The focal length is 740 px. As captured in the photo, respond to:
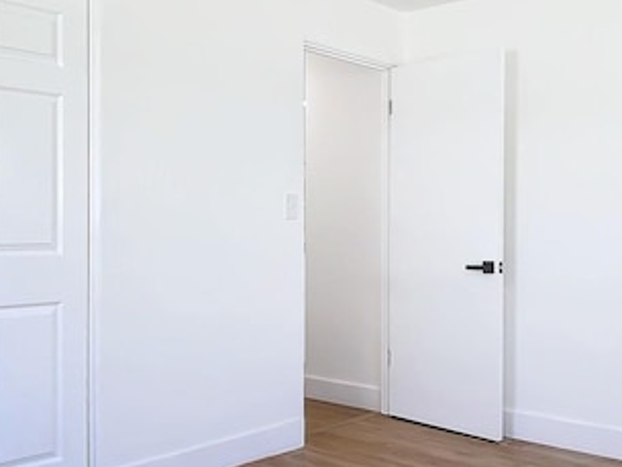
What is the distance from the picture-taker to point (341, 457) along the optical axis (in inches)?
149

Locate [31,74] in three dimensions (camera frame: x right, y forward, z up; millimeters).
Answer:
(-1079, 2926, 619)

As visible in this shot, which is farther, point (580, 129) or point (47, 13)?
point (580, 129)

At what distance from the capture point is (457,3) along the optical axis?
171 inches

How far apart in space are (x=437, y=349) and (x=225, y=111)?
1830mm

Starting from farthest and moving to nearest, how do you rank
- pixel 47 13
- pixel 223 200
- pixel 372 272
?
1. pixel 372 272
2. pixel 223 200
3. pixel 47 13

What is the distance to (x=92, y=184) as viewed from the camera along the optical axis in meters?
3.08

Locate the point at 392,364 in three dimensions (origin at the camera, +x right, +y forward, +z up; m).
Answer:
(0.50, 4.52, -0.79)

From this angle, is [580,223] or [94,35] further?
[580,223]

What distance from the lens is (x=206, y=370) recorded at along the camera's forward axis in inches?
138

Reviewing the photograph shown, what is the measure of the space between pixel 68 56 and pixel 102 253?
81cm

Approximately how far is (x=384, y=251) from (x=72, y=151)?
83.8 inches

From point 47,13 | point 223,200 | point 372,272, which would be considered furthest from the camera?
point 372,272

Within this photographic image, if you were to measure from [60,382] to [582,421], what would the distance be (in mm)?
2571

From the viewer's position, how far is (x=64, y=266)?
3.04 metres

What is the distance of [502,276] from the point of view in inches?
158

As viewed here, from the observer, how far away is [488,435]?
4008 millimetres

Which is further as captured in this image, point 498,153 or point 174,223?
point 498,153

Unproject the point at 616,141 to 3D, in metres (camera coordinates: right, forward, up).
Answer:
(1.57, 3.73, 0.47)

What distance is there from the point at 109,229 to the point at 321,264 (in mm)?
2113

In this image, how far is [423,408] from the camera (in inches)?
171

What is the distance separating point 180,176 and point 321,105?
6.28 ft

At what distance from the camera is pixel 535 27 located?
4.02 meters
